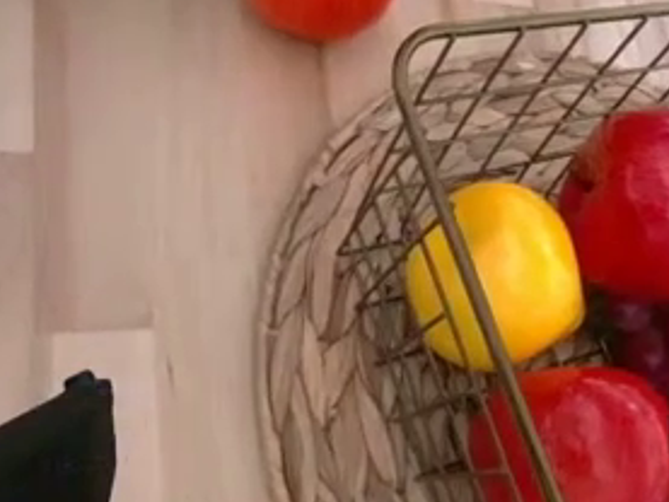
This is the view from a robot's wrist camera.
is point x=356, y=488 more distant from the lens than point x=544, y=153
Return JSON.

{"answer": false}

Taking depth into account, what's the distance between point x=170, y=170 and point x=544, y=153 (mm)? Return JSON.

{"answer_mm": 194}

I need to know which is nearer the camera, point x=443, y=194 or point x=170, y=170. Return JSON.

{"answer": "point x=443, y=194"}

